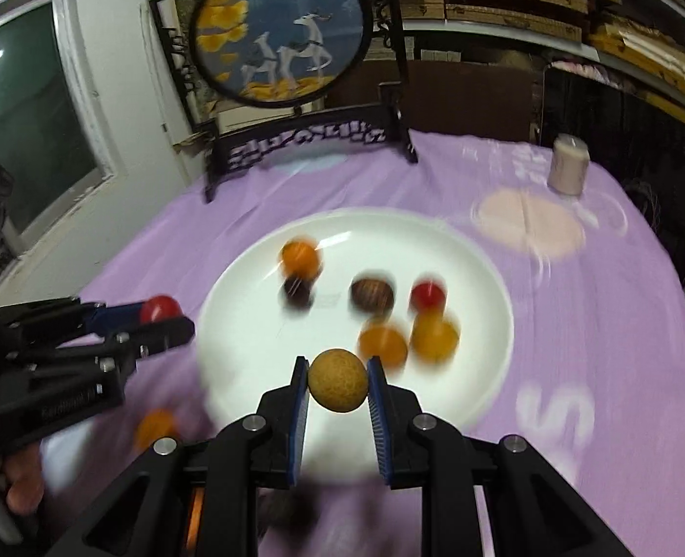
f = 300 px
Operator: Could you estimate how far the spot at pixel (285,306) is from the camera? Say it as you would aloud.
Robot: twenty-seven centimetres
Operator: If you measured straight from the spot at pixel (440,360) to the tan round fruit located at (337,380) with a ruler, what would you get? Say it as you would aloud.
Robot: twelve centimetres
